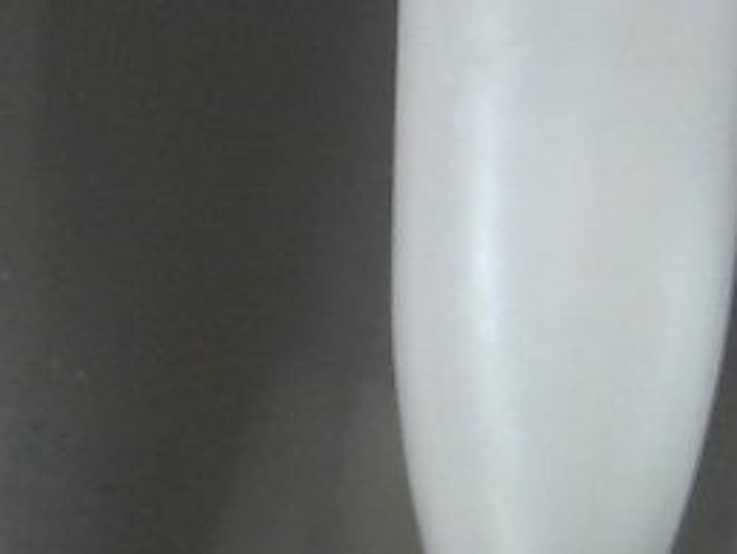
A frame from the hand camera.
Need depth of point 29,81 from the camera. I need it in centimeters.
Maybe 19.6 cm.
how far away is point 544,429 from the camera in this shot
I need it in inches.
5.6 in.
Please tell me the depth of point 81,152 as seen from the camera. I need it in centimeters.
About 19.7 cm.
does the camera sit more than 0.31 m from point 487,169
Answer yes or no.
no
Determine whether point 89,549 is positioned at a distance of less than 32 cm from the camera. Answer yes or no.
yes
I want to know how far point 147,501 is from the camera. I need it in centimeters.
The depth is 20.3 cm.
